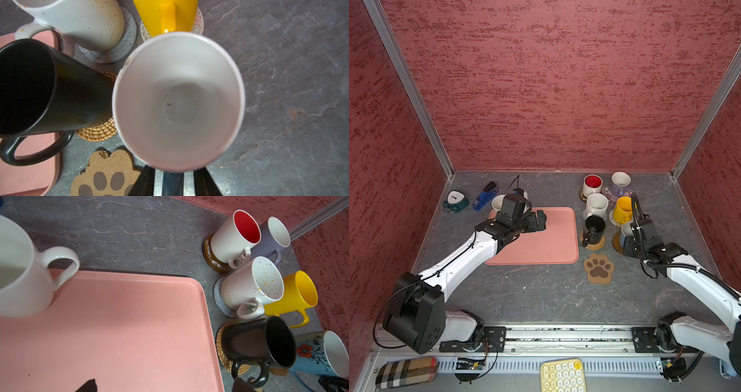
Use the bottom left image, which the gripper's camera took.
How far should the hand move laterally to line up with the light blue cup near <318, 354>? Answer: Right 0.288 m
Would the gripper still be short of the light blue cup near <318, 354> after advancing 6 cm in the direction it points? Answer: Yes
